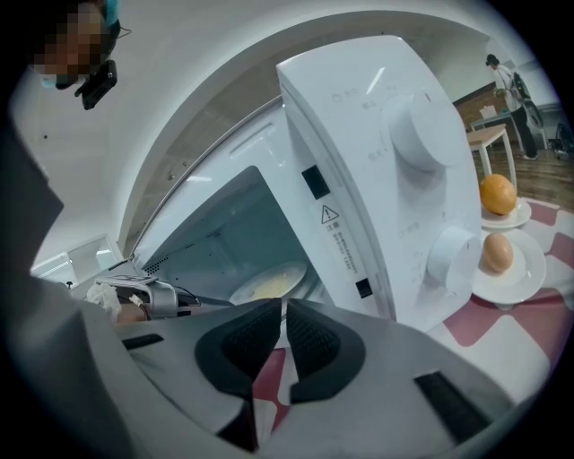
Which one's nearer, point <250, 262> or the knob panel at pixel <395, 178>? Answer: the knob panel at pixel <395, 178>
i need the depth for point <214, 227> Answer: roughly 35.6 cm
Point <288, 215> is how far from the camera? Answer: roughly 10.0 cm
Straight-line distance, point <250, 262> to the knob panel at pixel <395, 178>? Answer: roughly 42.9 cm
